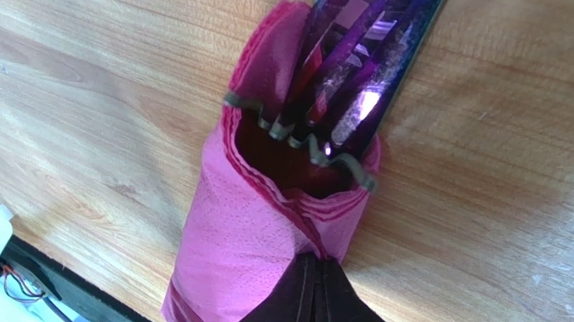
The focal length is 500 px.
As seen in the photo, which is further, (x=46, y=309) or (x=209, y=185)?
(x=46, y=309)

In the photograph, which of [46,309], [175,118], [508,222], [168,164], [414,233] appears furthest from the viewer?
[46,309]

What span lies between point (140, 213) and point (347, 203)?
0.435ft

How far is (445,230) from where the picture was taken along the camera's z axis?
10.7 cm

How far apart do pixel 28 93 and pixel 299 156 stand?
132 millimetres

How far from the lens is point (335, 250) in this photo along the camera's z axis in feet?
0.429

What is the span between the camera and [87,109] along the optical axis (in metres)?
0.172

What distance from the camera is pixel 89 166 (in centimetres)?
21.1

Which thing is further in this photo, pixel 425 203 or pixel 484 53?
pixel 425 203

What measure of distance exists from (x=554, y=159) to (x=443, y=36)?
2.7 centimetres

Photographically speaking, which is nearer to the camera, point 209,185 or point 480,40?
point 480,40

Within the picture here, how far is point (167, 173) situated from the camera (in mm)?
171

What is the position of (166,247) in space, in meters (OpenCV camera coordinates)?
(-0.055, 0.040, 0.230)

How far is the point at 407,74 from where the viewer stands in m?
0.084

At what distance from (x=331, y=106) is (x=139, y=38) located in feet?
0.183

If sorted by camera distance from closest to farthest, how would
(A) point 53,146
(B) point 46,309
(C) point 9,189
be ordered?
(A) point 53,146
(C) point 9,189
(B) point 46,309

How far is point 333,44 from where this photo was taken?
8.7 centimetres

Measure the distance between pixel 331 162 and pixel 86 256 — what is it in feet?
0.967

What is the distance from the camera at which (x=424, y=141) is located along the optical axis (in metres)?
0.093

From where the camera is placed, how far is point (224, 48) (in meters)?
0.109

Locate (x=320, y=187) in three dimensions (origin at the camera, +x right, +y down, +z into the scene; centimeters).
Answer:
(0.8, 0.6, 11.1)

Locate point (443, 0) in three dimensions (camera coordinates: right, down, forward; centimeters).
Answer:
(2.2, -2.3, 7.2)

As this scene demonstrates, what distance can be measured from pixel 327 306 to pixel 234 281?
0.063 meters
